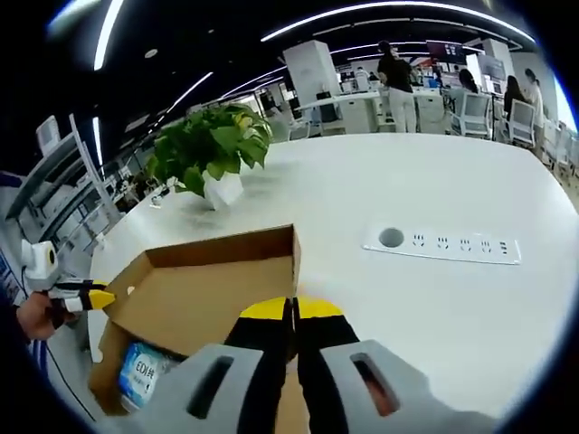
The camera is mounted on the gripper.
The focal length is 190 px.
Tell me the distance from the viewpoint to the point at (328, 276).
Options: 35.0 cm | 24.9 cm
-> 24.9 cm
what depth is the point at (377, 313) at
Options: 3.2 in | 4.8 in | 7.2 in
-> 7.2 in
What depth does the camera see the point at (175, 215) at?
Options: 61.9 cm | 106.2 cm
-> 61.9 cm
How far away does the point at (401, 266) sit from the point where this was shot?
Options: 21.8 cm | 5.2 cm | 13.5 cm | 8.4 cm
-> 21.8 cm
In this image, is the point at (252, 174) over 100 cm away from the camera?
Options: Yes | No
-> No
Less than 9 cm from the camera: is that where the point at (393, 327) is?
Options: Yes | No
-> No
